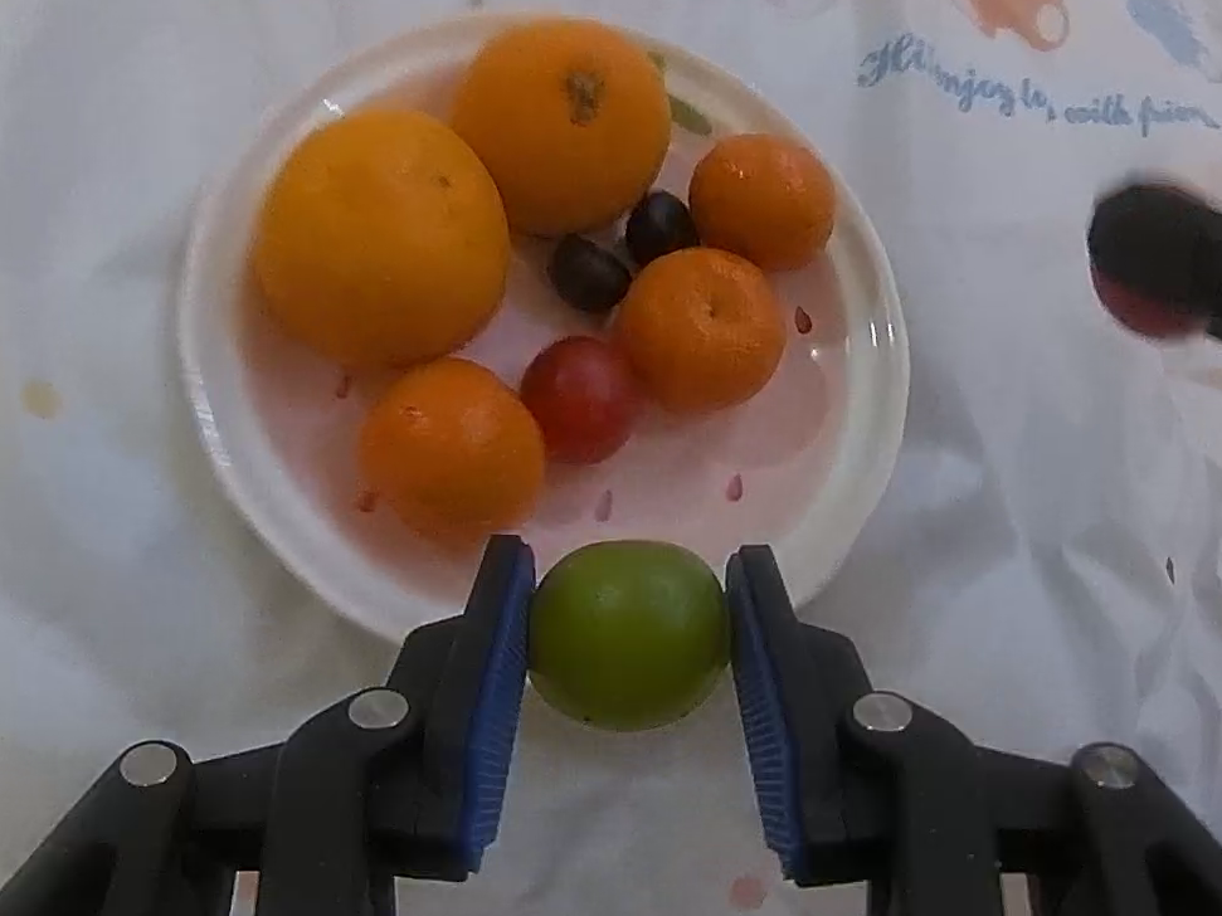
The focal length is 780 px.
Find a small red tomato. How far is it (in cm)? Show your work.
Pixel: (579, 399)
Endpoints: (555, 343), (609, 457)
Apparent size = √((609 − 555)² + (457 − 343)²) = 126 px
Physical size ≈ 3.1 cm
Depth = focal length × physical size / apparent size = 780 × 3.1 / 126 = 19.2 cm
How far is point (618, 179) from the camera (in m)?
0.201
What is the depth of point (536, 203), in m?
0.198
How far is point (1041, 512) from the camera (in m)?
0.233
